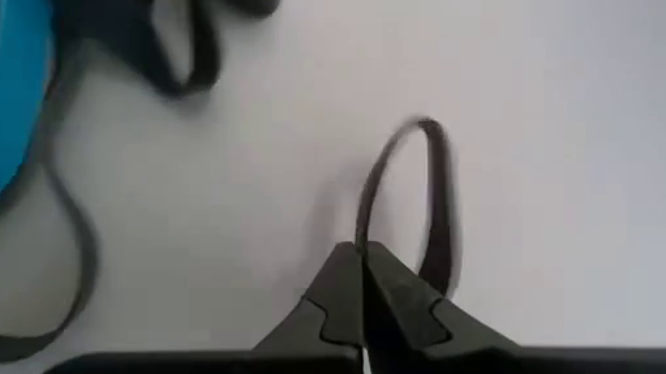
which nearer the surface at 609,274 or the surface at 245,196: The surface at 245,196.
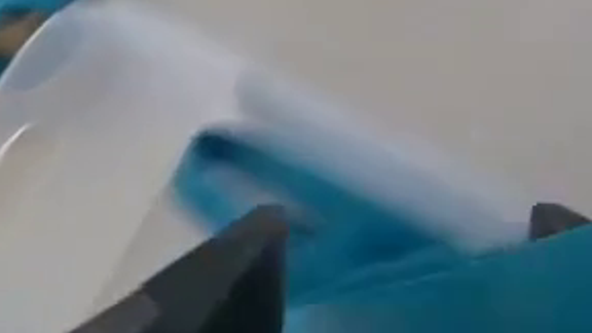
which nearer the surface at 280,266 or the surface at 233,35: The surface at 280,266.
